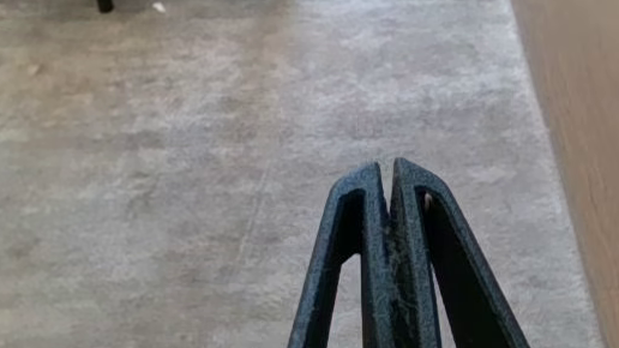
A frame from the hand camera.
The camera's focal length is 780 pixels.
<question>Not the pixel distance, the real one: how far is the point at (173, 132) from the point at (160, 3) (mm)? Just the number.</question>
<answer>347</answer>
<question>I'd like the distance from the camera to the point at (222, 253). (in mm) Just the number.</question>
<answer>1107</answer>
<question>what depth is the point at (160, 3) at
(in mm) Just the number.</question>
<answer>1497</answer>
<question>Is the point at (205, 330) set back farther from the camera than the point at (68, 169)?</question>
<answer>no</answer>
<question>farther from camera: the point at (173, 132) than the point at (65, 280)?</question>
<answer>yes</answer>
